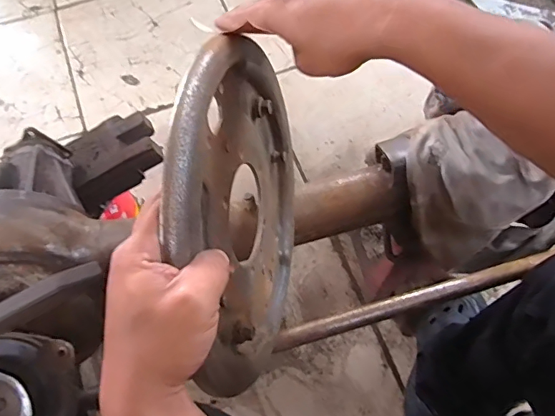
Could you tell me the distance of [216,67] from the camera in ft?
1.081

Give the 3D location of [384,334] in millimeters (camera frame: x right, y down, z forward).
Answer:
(187, 223, 826)

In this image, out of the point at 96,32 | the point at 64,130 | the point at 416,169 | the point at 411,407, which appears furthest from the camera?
the point at 96,32

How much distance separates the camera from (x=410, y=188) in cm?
58.5

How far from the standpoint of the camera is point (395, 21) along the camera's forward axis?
30.3cm

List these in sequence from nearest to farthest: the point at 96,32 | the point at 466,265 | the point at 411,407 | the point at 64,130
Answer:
1. the point at 466,265
2. the point at 411,407
3. the point at 64,130
4. the point at 96,32

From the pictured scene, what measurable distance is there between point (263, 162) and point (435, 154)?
0.229 meters

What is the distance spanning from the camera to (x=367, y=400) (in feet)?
2.550

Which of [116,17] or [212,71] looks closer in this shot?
[212,71]

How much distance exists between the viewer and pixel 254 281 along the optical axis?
1.503ft

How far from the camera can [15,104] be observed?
1.058m

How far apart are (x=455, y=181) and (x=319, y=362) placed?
1.353 ft

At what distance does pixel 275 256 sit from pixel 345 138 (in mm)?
543

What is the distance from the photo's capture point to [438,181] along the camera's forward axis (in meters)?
0.580

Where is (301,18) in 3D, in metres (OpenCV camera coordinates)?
(0.017, -0.133, 0.330)

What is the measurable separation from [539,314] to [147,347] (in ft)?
1.204

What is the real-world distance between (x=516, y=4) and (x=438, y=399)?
94.4 centimetres

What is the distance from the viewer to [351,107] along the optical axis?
1.033 meters

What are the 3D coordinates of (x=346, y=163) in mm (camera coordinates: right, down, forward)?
(145, -94, 991)

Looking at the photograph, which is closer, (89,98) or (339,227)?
(339,227)

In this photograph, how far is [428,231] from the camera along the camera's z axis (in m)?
0.610

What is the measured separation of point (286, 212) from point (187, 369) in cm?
30.3
